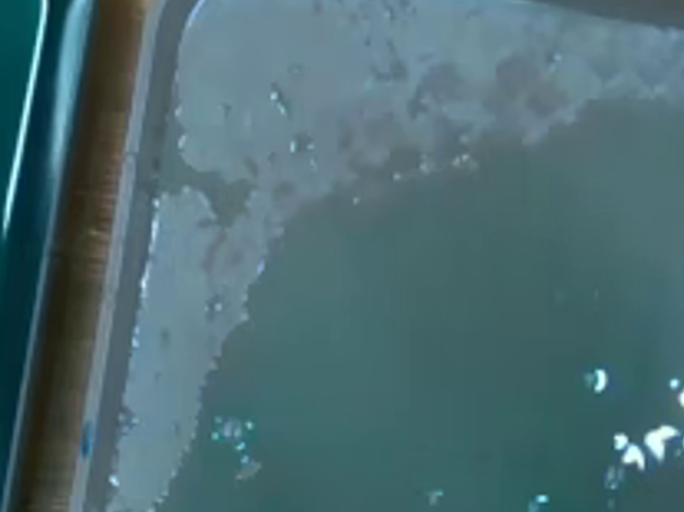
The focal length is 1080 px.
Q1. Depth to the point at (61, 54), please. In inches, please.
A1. approx. 11.6 inches

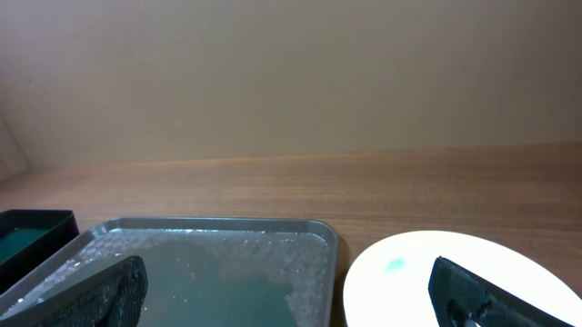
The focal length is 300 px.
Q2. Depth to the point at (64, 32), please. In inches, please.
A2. approx. 25.6 inches

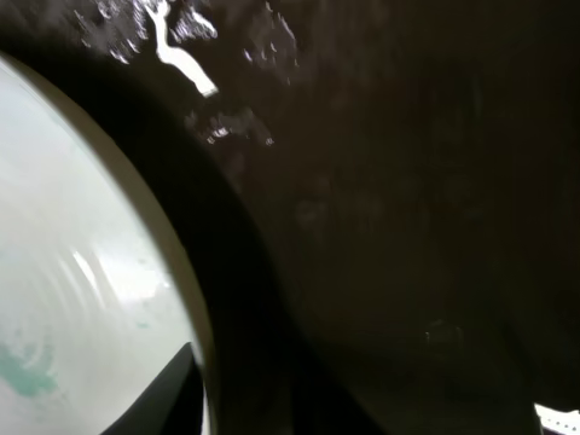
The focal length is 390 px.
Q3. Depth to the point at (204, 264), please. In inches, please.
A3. approx. 3.7 inches

